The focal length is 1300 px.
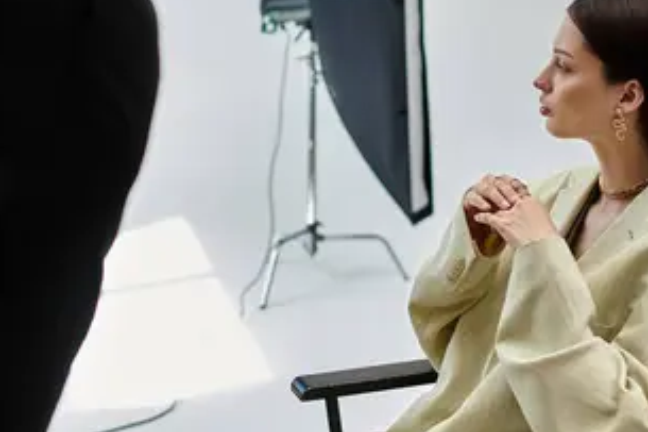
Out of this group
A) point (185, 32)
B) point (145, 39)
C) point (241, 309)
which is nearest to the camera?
point (145, 39)

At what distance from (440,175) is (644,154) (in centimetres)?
354

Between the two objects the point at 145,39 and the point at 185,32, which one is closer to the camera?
the point at 145,39

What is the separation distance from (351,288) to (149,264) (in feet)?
2.67

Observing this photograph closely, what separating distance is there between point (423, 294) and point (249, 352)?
2091 mm

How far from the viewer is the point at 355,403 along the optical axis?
365 cm

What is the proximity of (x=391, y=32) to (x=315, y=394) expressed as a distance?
117 cm

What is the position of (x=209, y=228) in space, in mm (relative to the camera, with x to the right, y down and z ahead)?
(-471, 52, 5317)

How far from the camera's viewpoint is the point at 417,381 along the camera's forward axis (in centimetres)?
210

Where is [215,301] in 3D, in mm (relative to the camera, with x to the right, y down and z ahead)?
(-378, 296, 4521)

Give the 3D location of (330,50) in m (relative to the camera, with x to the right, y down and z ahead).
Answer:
(0.02, -0.50, 3.93)

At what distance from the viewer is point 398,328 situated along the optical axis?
4.23 m

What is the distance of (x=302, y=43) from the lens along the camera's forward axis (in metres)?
5.37

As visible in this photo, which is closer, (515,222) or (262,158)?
(515,222)

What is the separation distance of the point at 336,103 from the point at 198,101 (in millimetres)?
1571

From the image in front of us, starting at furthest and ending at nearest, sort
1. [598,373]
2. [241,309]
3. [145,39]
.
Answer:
[241,309] > [598,373] > [145,39]

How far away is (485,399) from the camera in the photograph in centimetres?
187

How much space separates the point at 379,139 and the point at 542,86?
4.15ft

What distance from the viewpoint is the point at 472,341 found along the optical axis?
2038 mm

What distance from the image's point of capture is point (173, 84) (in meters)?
5.40

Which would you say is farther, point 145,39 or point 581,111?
point 581,111

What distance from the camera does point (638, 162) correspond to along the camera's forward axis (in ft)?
6.52

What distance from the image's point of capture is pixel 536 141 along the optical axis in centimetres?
551
